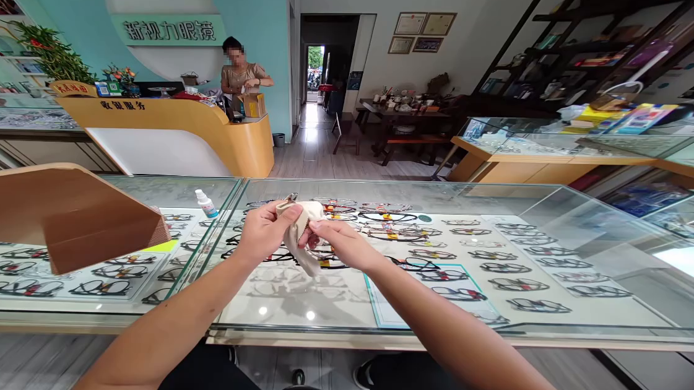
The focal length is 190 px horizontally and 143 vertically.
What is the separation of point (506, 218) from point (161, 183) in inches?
65.83

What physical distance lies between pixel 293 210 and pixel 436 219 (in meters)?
0.802

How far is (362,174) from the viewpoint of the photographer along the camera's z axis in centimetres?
254.6

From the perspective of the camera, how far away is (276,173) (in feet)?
7.397

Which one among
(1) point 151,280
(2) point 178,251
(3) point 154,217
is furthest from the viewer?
(2) point 178,251

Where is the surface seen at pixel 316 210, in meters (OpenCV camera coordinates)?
(-0.046, 0.030, 0.283)

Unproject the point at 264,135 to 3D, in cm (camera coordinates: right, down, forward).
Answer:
(-83.0, -80.9, 183.8)

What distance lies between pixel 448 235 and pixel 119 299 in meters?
1.087

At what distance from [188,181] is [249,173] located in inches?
46.87

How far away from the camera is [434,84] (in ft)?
13.863

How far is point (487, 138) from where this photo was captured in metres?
2.257

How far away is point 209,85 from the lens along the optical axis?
7.564ft

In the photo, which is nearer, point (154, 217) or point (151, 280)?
point (154, 217)

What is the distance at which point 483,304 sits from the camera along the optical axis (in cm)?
61.0

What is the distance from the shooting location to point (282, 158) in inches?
106.63

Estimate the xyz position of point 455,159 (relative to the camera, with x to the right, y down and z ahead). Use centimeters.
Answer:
(127.1, -58.0, 277.7)

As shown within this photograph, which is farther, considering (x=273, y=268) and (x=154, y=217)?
(x=273, y=268)

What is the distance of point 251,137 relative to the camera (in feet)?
5.737

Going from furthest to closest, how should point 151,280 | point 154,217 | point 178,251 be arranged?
point 178,251 > point 151,280 > point 154,217

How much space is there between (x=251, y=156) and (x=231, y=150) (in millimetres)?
223

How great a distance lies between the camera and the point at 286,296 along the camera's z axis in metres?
0.497

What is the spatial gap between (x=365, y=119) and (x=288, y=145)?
5.771 feet
